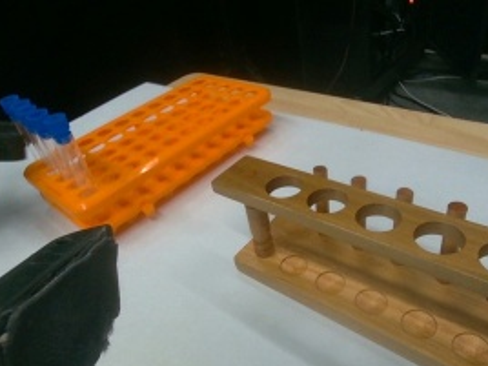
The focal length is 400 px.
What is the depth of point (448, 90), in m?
1.785
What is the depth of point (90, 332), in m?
0.076
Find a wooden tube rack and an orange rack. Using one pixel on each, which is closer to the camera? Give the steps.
Wooden tube rack: at (390, 243), depth ~ 18.5 cm
Orange rack: at (150, 150), depth ~ 37.3 cm
Compare the depths: 18.5 < 37.3
Closer: wooden tube rack
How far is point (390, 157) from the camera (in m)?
0.383
